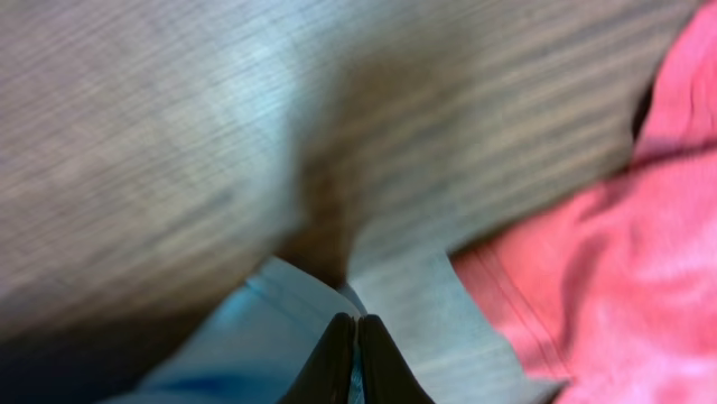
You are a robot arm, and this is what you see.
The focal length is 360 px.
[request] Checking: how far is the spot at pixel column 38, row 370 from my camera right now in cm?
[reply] 18.0 cm
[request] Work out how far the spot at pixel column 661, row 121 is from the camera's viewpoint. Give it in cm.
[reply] 12.9 cm
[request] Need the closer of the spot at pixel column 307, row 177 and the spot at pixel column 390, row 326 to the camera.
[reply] The spot at pixel column 307, row 177
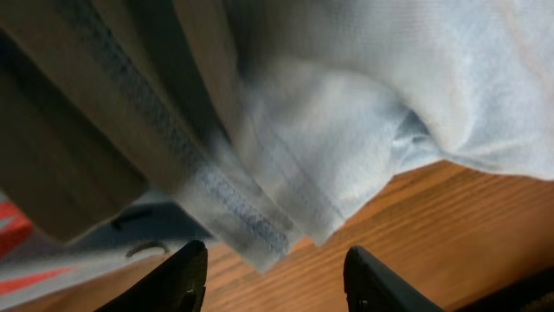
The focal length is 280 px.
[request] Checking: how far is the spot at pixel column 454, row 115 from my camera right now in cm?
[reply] 8.9 cm
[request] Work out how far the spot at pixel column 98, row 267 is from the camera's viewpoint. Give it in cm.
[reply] 9.9 cm
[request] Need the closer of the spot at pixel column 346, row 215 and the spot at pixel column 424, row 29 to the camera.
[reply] The spot at pixel column 424, row 29
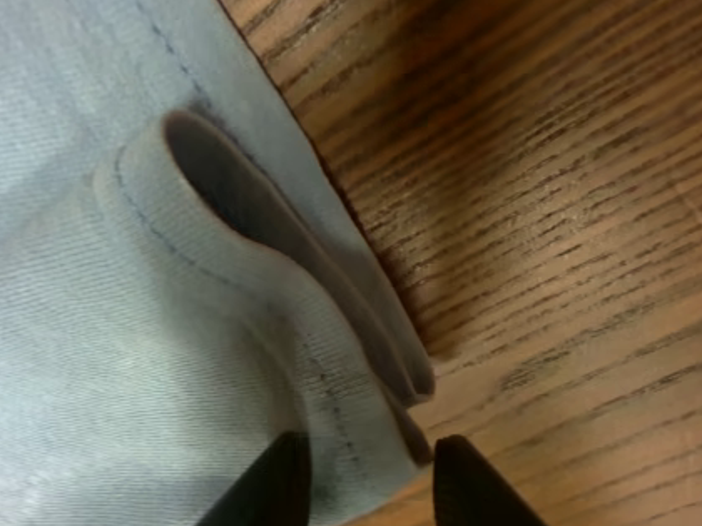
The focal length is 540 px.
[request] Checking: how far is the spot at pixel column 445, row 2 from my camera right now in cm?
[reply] 7.2 cm
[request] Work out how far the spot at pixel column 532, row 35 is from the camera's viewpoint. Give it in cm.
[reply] 7.3 cm
